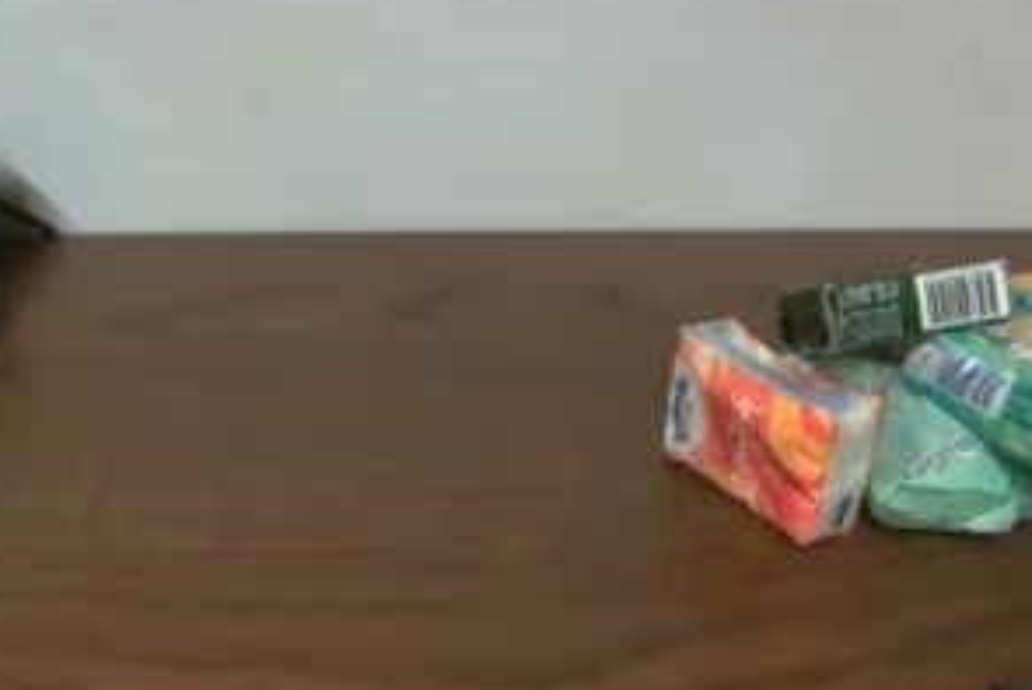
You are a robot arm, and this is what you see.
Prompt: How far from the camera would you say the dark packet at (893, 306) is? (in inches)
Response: 15.4in

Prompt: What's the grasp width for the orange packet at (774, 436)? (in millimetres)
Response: 52mm

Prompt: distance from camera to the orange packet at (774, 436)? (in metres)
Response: 0.367m

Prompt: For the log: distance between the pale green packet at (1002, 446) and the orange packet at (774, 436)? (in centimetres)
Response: 7.2cm

